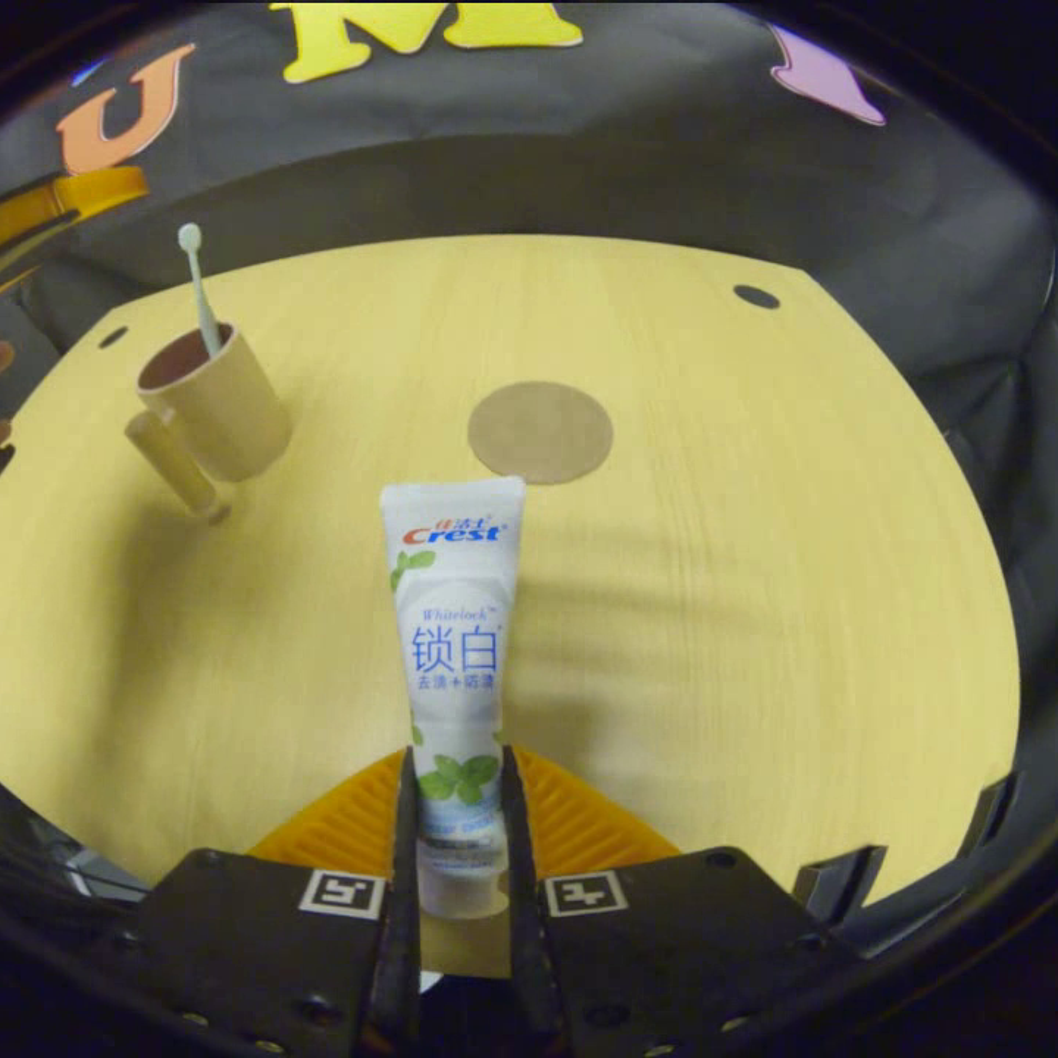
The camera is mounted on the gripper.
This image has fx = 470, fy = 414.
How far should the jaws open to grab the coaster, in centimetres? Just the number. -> 9.4
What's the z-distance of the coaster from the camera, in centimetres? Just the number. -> 30.1
